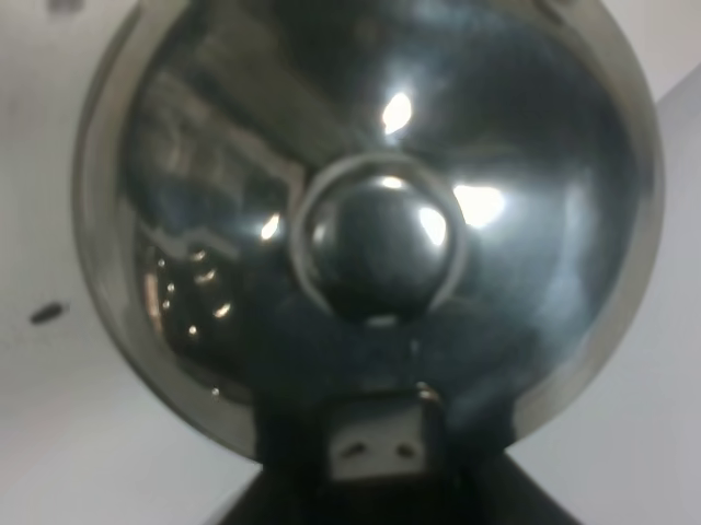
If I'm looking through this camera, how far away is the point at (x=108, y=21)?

7.1 inches

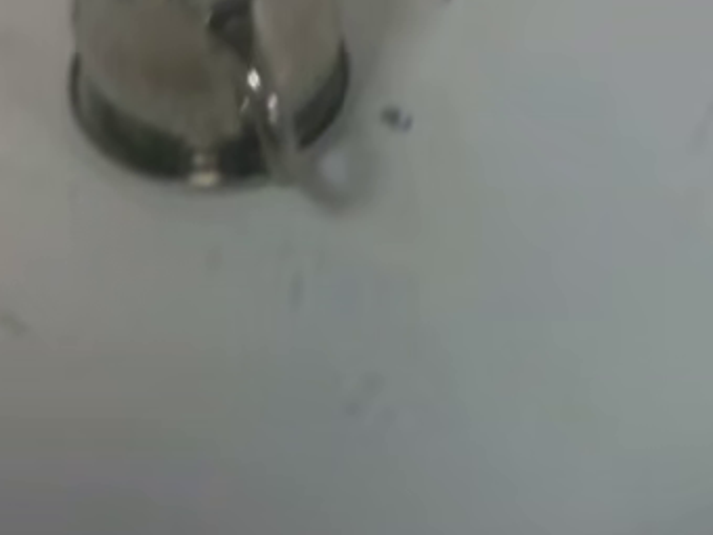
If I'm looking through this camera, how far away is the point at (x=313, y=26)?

15.7 inches

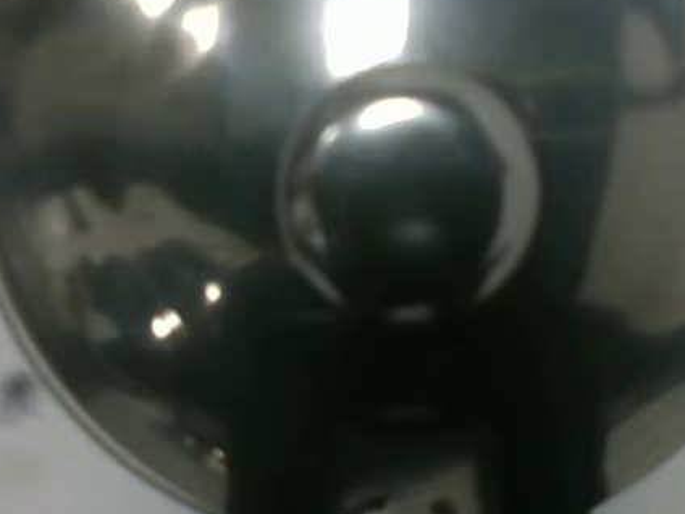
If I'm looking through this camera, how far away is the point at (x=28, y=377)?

9.3 inches

